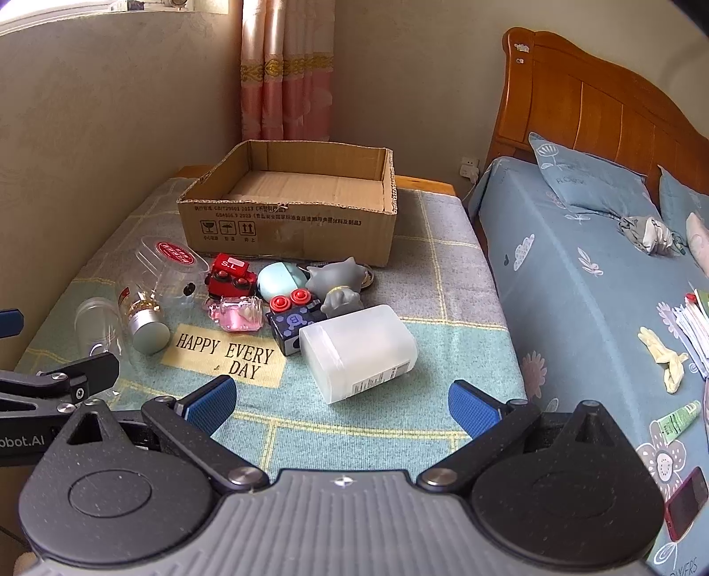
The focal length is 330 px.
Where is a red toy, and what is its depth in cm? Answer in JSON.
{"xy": [230, 278], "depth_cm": 31.5}
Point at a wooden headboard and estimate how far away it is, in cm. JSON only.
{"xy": [584, 103], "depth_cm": 92.6}
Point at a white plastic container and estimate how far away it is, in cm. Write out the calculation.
Pixel: (353, 352)
Endpoints: (345, 314), (374, 385)
Span in pixels = sqrt((374 - 345)^2 + (385 - 314)^2) = 77 px
Real span: about 6.4 cm
Distance = focal length * real span / span in pixels = 330 * 6.4 / 77 = 27.4 cm
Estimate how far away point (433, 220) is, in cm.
48.2
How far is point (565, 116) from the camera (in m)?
0.982
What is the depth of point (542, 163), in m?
1.014
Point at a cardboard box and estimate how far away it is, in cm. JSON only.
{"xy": [338, 184], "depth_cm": 51.8}
